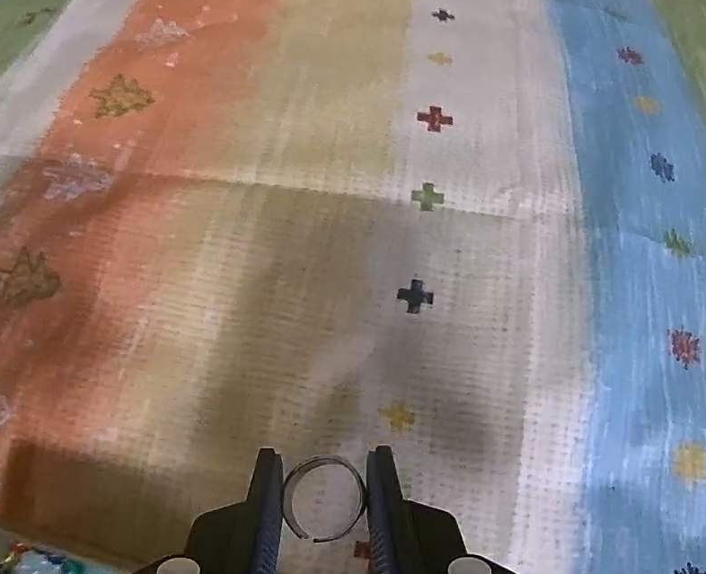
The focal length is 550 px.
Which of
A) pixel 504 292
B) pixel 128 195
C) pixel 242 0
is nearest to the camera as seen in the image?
pixel 504 292

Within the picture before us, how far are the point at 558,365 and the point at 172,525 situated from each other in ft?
0.57

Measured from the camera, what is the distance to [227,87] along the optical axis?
31.3 centimetres

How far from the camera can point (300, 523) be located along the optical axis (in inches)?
7.69

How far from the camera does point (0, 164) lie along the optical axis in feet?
0.92

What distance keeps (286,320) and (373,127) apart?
0.410ft

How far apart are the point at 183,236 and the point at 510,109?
0.653ft

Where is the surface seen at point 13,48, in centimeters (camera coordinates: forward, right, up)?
(34.3, -25.9, 19.2)

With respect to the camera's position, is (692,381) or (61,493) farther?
(692,381)

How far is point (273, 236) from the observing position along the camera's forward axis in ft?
0.85

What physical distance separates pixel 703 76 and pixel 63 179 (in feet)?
1.50

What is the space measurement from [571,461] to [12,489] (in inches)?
9.35

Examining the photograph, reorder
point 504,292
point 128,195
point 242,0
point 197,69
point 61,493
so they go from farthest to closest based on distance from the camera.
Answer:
point 242,0 > point 197,69 > point 128,195 > point 504,292 > point 61,493

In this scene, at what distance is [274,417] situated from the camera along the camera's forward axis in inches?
8.48

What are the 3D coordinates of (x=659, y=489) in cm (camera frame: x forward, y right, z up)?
(20.2, 13.5, -8.4)

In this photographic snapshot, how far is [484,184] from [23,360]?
0.791 ft

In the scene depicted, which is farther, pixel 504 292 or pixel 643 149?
pixel 643 149

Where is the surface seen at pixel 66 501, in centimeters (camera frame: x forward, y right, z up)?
(19.3, -11.8, -8.6)

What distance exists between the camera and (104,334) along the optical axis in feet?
0.76

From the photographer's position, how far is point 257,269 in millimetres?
252

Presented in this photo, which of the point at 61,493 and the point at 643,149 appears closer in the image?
the point at 61,493

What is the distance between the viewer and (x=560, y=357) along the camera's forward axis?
23.1 centimetres

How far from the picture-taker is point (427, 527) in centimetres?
9.1
